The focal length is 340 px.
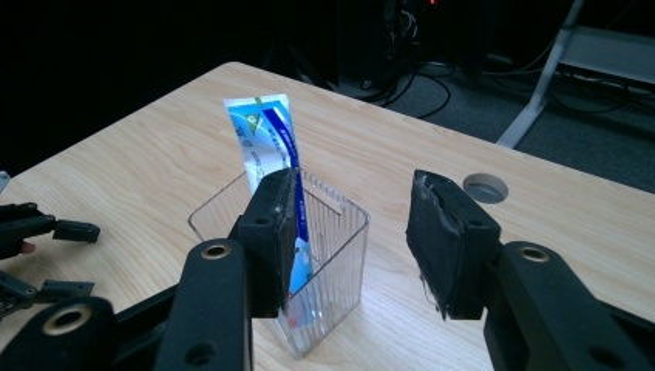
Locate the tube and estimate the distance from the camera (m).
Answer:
(266, 139), 0.246 m

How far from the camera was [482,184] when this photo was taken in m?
0.404

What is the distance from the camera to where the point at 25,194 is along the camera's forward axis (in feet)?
1.473

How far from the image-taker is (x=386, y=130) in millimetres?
482

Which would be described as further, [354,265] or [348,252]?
[354,265]

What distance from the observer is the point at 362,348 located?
10.87 inches

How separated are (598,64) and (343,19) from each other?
101.0 cm

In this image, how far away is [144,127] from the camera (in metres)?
0.538

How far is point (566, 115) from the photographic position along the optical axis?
152.1cm

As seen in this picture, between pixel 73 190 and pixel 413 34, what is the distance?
1.733 metres

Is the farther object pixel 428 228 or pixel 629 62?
pixel 629 62

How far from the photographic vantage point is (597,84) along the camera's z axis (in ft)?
5.487

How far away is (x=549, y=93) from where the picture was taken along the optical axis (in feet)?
5.392

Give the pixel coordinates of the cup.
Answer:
(328, 262)

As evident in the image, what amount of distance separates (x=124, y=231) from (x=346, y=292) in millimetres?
282

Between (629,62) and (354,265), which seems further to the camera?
(629,62)

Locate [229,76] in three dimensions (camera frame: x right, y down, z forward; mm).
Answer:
(-186, -207, 639)

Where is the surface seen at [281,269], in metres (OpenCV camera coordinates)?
(-0.010, 0.020, 0.078)

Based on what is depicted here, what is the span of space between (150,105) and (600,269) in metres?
0.662
